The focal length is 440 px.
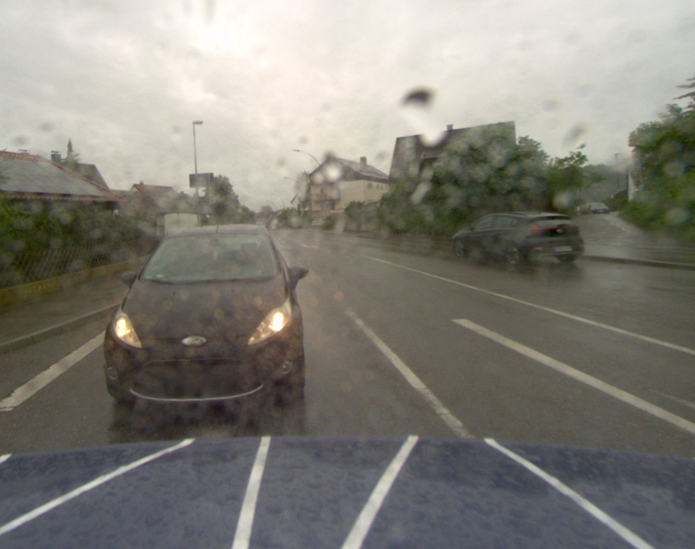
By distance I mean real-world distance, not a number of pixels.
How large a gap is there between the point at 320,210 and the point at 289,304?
66890 mm

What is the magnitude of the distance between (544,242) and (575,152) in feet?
116

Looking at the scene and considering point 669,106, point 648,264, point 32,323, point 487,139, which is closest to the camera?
point 32,323

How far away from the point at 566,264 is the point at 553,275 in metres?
0.57

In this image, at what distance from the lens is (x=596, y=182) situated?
142 ft

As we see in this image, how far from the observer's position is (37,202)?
569 inches

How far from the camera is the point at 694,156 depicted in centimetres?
2517

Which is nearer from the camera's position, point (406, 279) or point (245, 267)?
point (245, 267)

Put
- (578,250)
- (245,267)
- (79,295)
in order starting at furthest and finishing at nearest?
(578,250) → (79,295) → (245,267)

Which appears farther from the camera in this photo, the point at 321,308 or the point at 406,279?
the point at 406,279

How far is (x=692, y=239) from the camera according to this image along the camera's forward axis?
16228mm

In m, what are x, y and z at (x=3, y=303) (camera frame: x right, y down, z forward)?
(-6.10, 0.56, 6.84)

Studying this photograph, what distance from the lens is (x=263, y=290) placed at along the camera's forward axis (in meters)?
4.39

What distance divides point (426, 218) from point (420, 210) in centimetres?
88

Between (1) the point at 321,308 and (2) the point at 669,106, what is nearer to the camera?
(1) the point at 321,308

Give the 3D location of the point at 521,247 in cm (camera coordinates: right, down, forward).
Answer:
(436, -80, 1245)

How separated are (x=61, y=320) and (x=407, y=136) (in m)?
40.1

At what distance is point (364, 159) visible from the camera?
76.2 meters

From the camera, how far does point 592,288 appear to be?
1020cm

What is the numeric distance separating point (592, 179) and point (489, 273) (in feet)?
113

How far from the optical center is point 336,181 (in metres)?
69.3

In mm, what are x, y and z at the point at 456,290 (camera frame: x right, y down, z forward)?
(2172, 270, 9934)

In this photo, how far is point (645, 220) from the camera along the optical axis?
20916 mm
